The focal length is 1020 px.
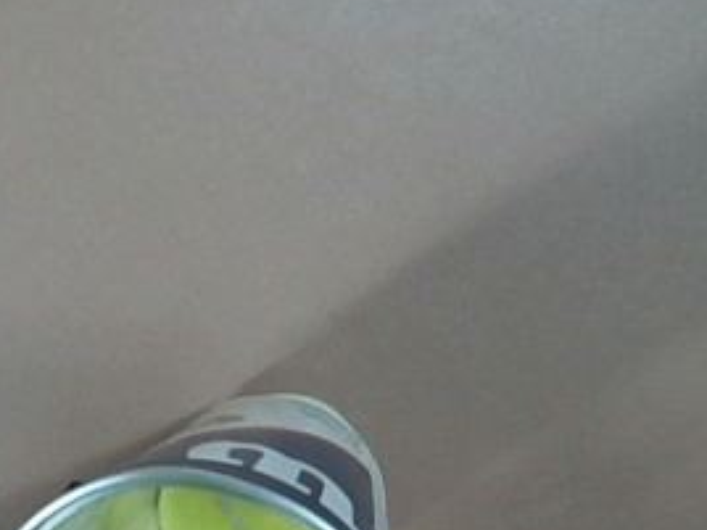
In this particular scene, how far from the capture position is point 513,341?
1.226 ft

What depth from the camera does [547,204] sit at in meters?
0.37

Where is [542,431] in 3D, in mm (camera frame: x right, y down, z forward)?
(68, 61, 378)

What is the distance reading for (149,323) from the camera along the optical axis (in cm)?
35.4

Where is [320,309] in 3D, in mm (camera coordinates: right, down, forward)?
(-12, 16, 363)

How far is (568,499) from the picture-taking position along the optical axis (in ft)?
1.25

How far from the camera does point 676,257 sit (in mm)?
379

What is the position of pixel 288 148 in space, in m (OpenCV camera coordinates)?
(-0.023, -0.039, 0.356)

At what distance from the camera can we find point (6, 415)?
35.0 cm

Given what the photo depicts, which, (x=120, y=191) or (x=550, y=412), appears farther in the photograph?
(x=550, y=412)

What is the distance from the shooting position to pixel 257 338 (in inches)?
14.19

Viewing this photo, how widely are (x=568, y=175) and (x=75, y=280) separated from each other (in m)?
0.17

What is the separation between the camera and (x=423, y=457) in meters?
0.37

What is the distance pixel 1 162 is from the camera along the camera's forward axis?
342 millimetres

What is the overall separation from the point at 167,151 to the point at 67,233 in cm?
4.4

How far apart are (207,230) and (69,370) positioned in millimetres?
69

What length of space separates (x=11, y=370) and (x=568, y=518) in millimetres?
211

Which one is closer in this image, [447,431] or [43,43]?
[43,43]

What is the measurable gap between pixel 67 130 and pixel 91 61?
0.02 metres

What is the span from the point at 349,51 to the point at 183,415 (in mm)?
138
